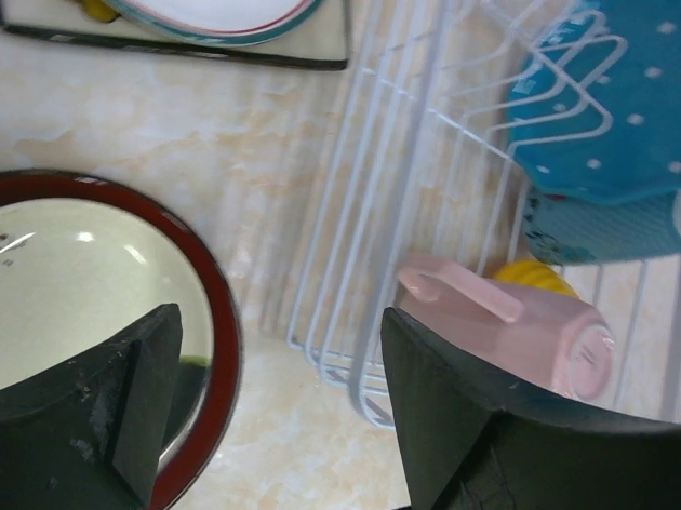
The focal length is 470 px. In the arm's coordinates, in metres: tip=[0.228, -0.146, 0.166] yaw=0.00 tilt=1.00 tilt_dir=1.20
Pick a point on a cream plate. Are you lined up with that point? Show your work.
Cream plate: pixel (52, 269)
Spot straight below the gripper: (158, 298)
Gap right in the picture ≈ -0.059 m
Gap up in the picture ≈ 0.017 m
Picture right, in the arm's axes = (cos(yaw), sin(yaw)) = (cos(0.00), sin(0.00)) = (1.000, 0.000)
Picture up, in the arm's axes = (-sin(yaw), cos(yaw)) = (0.000, 1.000)
Move = gap right · picture right + gap up · picture up = -0.059 · (1.000, 0.000) + 0.017 · (0.000, 1.000) = (-0.059, 0.017) m
New position = tip + move = (0.228, -0.146) + (-0.059, 0.017) = (0.169, -0.129) m
Distance to move = √((-0.059)² + 0.017²) = 0.061 m
Lined up (within 0.02 m)? 0.061 ≥ 0.02, so no
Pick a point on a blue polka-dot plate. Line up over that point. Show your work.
Blue polka-dot plate: pixel (618, 145)
Spot straight below the gripper: (158, 298)
Gap right in the picture ≈ 0.298 m
Gap up in the picture ≈ 0.106 m
Picture right, in the arm's axes = (cos(yaw), sin(yaw)) = (cos(0.00), sin(0.00)) = (1.000, 0.000)
Picture up, in the arm's axes = (-sin(yaw), cos(yaw)) = (0.000, 1.000)
Move = gap right · picture right + gap up · picture up = 0.298 · (1.000, 0.000) + 0.106 · (0.000, 1.000) = (0.298, 0.106) m
New position = tip + move = (0.228, -0.146) + (0.298, 0.106) = (0.526, -0.040) m
Distance to move = √(0.298² + 0.106²) = 0.316 m
Lined up to begin with (within 0.02 m)? 0.316 ≥ 0.02, so no
